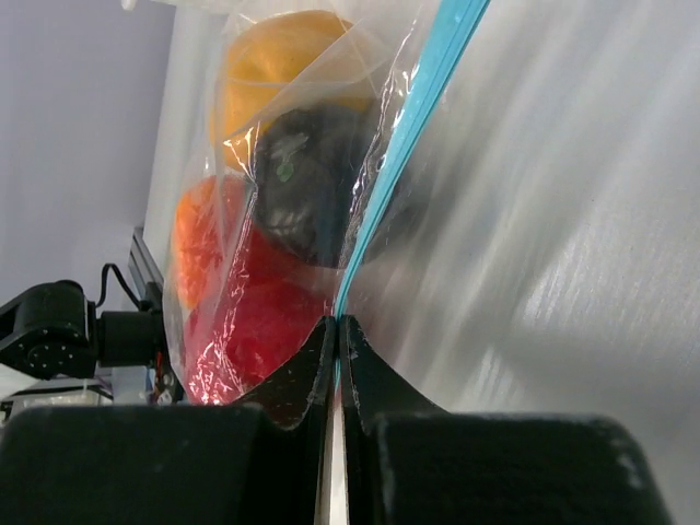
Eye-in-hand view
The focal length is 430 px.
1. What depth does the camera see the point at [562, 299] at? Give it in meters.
0.126 m
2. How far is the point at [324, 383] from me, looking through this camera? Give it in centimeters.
9.0 cm
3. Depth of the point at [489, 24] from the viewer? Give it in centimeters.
15.4 cm
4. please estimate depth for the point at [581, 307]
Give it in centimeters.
12.2 cm
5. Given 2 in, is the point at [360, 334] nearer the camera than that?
no
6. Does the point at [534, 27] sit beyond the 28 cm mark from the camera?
no
